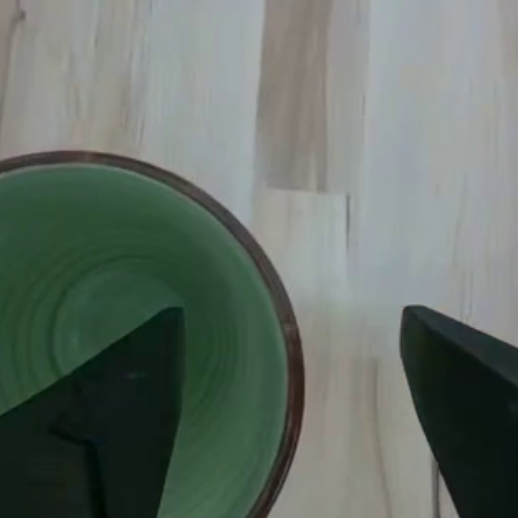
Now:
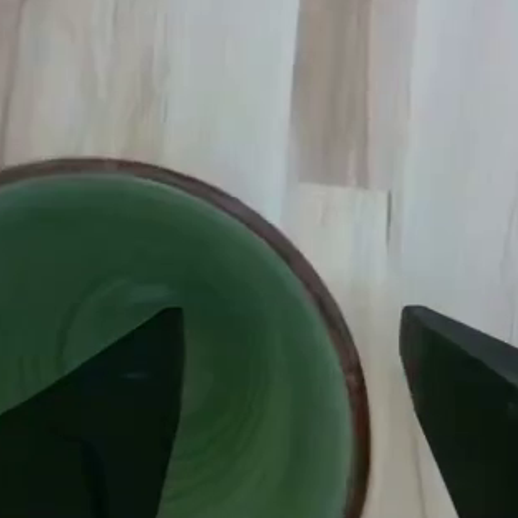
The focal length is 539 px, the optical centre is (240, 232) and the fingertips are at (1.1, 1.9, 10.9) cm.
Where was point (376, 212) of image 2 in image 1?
[336, 214]
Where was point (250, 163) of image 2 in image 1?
[220, 172]
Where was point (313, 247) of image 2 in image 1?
[278, 247]
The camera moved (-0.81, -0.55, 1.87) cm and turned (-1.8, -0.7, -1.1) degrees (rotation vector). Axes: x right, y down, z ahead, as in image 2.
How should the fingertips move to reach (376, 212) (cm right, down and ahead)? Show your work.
Match in image 1: (336, 214)
Lens distortion: small
With the camera's turn undone = (336, 214) rotated by (1.8, 0.7, 1.1) degrees = (343, 199)
Shift in x = 343 − 376 = -33 px
Pixels from centre = 343 − 240 = 103 px
Depth = (focal length × move right − pixels from centre × move ahead) ÷ shift = (539 × (-0.81) − 103 × 1.87) ÷ (-33) = (-436.59 − 192.61) ÷ (-33) = -629.2 ÷ (-33) = 19.1 cm
Right of the camera = (x − centre x) × depth ÷ focal length = (376 − 240) × 19.1 ÷ 539 = 4.8 cm
Down from the camera = (y − centre y) × depth ÷ focal length = (212 − 232) × 19.1 ÷ 539 = -0.7 cm
Offset = (right, down, depth) − fingertips = (4.8, -0.7, 19.1) − (1.1, 1.9, 10.9) = (3.7, -2.6, 8.2) cm
Would the fingertips close on that exact spot? no
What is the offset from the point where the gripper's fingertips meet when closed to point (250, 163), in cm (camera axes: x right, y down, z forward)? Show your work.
Match in image 1: (220, 172)
Lens distortion: small
With the camera's turn undone = (220, 172) rotated by (1.8, 0.7, 1.1) degrees = (228, 155)
Shift in x = 228 − 250 = -22 px
Pixels from centre = 228 − 240 = -12 px
Depth = (focal length × move right − pixels from centre × move ahead) ÷ shift = (539 × (-0.81) − (-12) × 1.87) ÷ (-22) = (-436.59 − (-22.44)) ÷ (-22) = -414.15 ÷ (-22) = 18.8 cm
Right of the camera = (x − centre x) × depth ÷ focal length = (250 − 240) × 18.8 ÷ 539 = 0.3 cm
Down from the camera = (y − centre y) × depth ÷ focal length = (163 − 232) × 18.8 ÷ 539 = -2.4 cm
Offset = (right, down, depth) − fingertips = (0.3, -2.4, 18.8) − (1.1, 1.9, 10.9) = (-0.8, -4.3, 7.9) cm
Would the fingertips close on that exact spot? no
